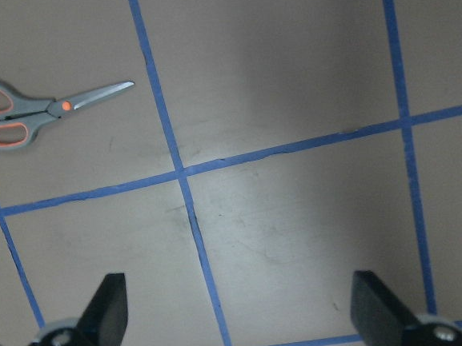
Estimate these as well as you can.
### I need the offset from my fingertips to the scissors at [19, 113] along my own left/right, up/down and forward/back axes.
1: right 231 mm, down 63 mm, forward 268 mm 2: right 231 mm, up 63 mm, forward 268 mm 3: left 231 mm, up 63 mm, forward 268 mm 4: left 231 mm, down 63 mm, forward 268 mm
3

